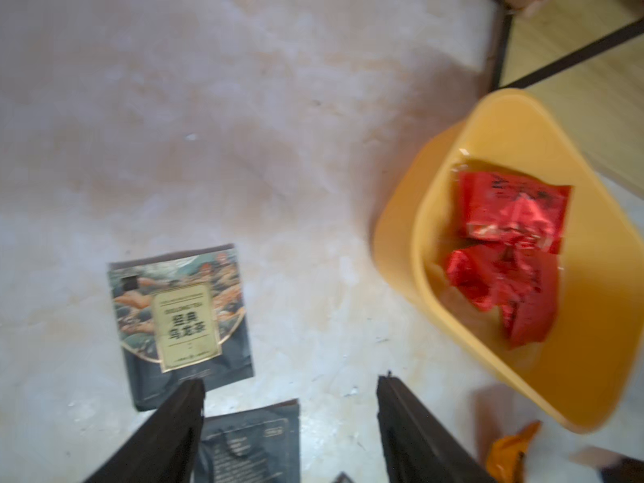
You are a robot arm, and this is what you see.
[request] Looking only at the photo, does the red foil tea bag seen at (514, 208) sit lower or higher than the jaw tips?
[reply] In the photo, the red foil tea bag seen at (514, 208) appears higher than the jaw tips.
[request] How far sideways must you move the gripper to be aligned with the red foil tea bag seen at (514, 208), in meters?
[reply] It comes to 0.191 m right.
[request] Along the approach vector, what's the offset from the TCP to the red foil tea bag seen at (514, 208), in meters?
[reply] I'd say 0.151 m.
